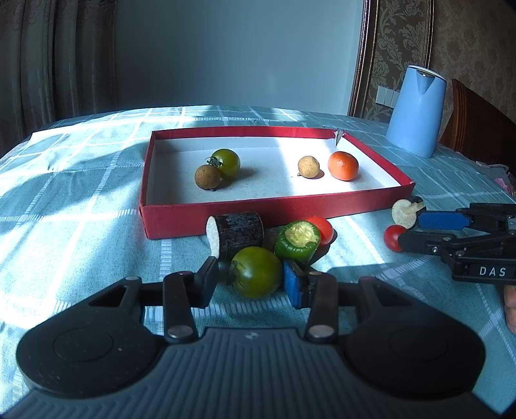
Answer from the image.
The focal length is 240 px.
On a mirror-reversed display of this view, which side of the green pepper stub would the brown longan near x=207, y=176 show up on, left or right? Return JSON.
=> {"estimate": "right"}
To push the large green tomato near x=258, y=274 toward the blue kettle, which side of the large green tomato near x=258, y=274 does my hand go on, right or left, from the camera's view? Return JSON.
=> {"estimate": "left"}
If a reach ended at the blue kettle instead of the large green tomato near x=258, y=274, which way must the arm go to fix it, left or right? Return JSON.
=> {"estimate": "left"}
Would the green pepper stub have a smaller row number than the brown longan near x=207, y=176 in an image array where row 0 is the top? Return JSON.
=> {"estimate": "no"}
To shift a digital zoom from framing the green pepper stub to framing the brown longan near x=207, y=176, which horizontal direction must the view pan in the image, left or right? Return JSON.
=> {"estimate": "left"}
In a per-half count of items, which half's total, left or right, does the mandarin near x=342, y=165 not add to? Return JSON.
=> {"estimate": "left"}
